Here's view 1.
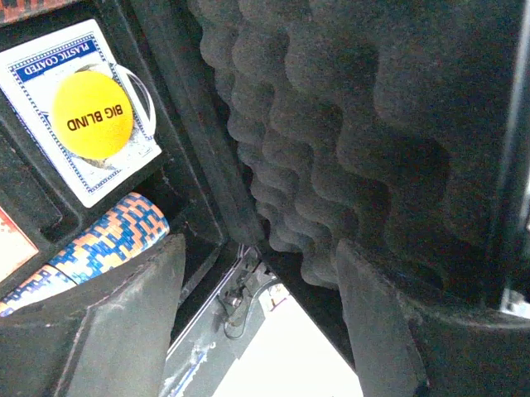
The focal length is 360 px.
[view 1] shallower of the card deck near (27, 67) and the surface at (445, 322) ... surface at (445, 322)
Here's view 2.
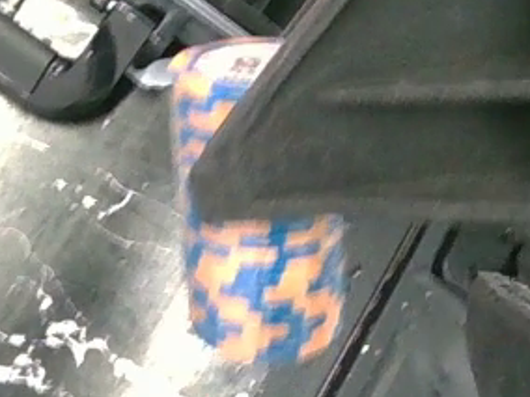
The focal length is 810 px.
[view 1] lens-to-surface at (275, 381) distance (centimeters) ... 50.9
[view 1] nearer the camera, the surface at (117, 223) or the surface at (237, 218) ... surface at (117, 223)
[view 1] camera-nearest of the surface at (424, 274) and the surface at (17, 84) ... surface at (424, 274)
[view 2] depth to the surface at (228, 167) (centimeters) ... 16.1
